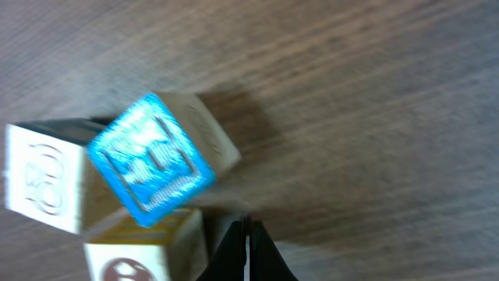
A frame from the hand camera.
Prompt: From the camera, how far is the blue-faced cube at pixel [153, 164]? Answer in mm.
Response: 71mm from the camera.

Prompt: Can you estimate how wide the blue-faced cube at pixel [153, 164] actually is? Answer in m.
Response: Roughly 0.039m.

